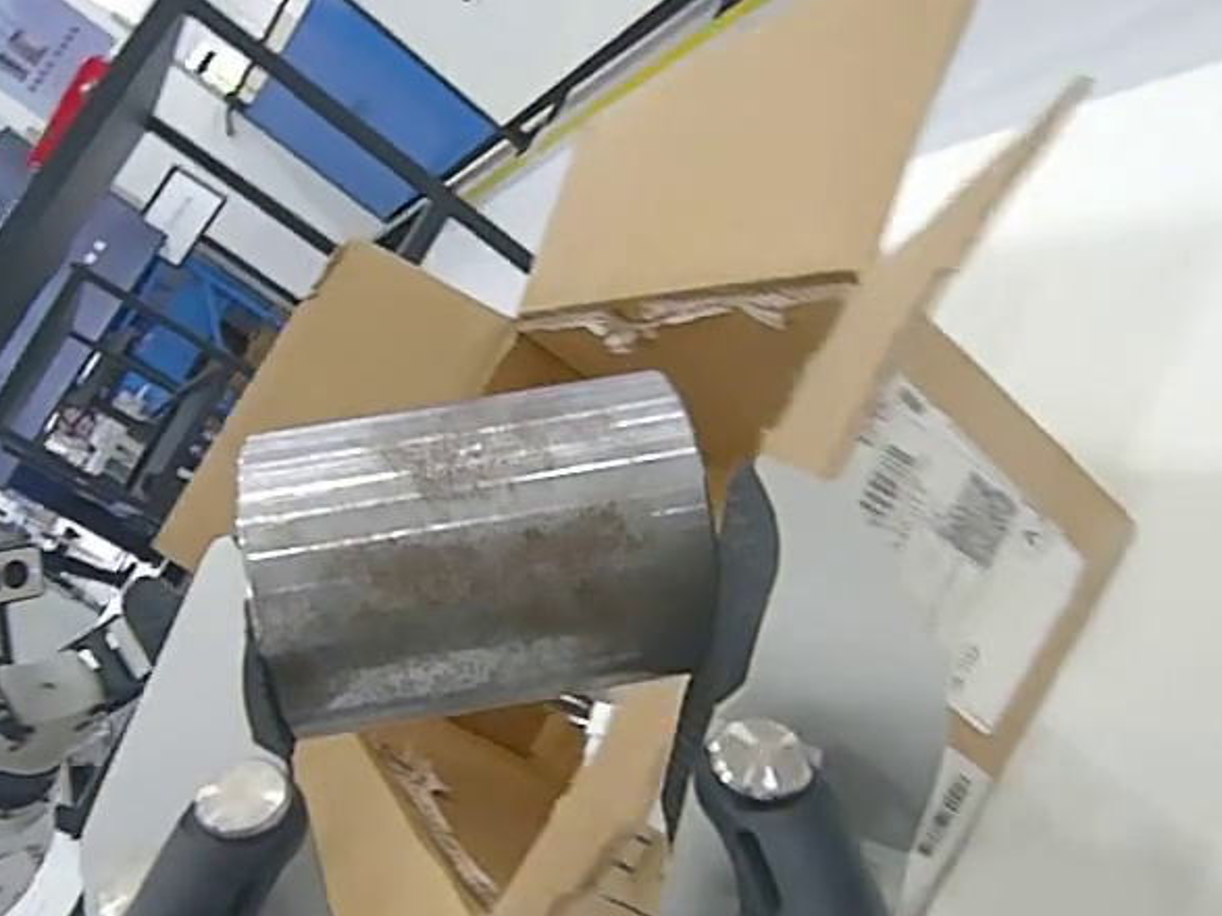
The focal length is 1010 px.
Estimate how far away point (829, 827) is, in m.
0.08
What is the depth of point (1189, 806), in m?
0.32
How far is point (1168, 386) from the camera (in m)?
0.40
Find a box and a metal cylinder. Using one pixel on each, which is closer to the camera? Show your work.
Box: at (713, 244), depth ≈ 41.0 cm
Metal cylinder: at (508, 548), depth ≈ 10.8 cm
Depths: 10.8 < 41.0
Closer to the camera: metal cylinder
